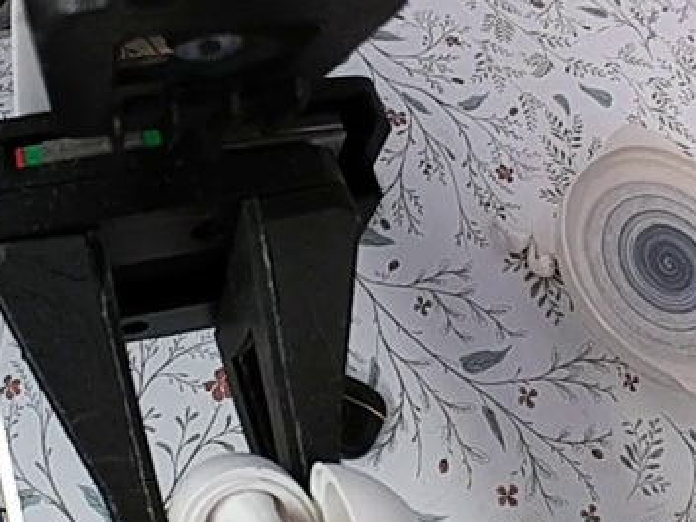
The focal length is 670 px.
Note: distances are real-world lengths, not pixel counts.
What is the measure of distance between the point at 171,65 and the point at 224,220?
0.06 metres

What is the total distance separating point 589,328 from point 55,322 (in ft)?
1.25

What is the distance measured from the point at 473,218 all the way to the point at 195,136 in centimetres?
35.3

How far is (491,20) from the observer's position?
1.836ft

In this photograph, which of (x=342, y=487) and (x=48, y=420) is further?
(x=48, y=420)

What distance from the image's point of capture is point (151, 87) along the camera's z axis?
0.242 feet

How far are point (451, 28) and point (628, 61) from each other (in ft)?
0.55

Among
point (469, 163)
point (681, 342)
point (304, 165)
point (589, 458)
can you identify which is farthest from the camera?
point (469, 163)

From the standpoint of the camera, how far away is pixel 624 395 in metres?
0.40

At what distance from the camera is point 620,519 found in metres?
0.36

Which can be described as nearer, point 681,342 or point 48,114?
point 48,114

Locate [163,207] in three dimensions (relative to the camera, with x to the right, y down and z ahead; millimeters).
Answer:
(-32, -9, 113)

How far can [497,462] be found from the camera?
37.3cm

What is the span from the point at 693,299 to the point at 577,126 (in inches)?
6.52

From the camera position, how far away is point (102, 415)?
103 mm

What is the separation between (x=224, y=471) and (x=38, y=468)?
0.29m

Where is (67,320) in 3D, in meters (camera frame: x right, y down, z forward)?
(-0.046, 0.010, 0.103)

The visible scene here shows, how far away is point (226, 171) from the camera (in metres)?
0.12

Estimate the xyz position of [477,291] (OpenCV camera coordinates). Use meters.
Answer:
(0.083, 0.020, 0.426)

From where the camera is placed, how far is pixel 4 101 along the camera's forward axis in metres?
0.47

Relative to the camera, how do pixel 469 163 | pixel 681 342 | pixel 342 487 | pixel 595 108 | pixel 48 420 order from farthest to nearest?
pixel 595 108 → pixel 469 163 → pixel 681 342 → pixel 48 420 → pixel 342 487

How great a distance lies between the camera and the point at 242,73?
0.07 meters

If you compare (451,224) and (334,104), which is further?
(451,224)
